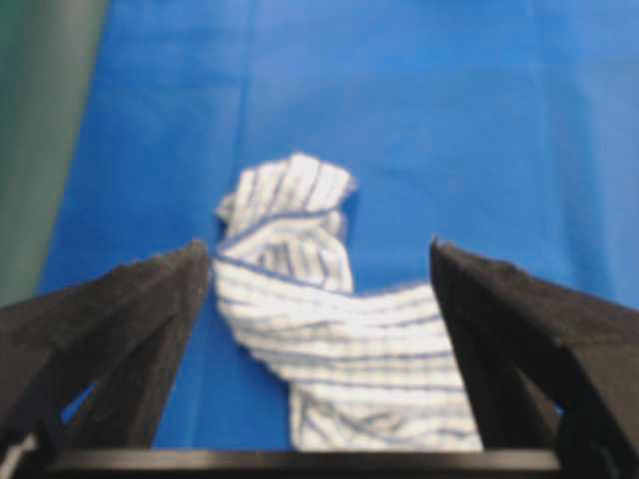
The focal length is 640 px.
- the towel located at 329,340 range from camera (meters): 0.446
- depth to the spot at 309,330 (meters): 0.451
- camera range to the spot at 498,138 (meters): 0.548
